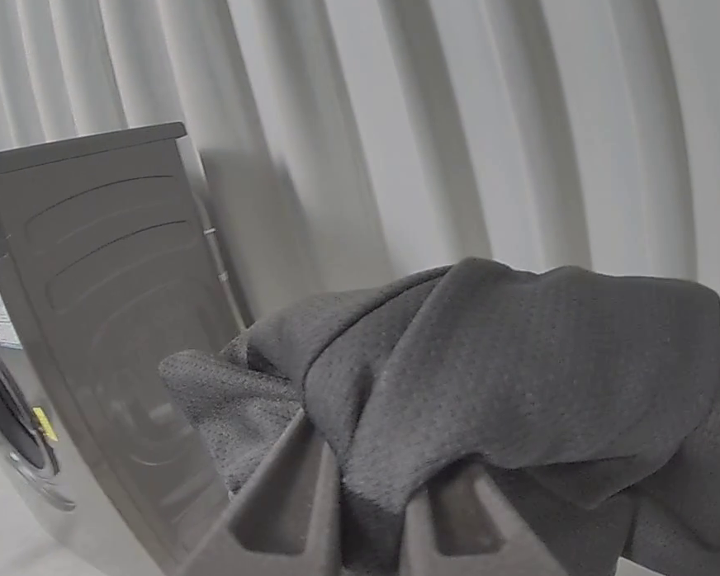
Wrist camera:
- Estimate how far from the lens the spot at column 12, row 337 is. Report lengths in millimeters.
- 465 millimeters.
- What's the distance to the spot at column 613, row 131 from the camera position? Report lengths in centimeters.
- 62.4 centimeters.
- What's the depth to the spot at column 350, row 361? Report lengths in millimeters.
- 84 millimeters.
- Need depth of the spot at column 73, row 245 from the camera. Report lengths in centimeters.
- 53.1 centimeters.
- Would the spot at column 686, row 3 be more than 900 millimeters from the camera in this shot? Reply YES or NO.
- NO.
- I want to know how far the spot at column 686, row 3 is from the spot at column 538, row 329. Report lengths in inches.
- 31.4 inches.
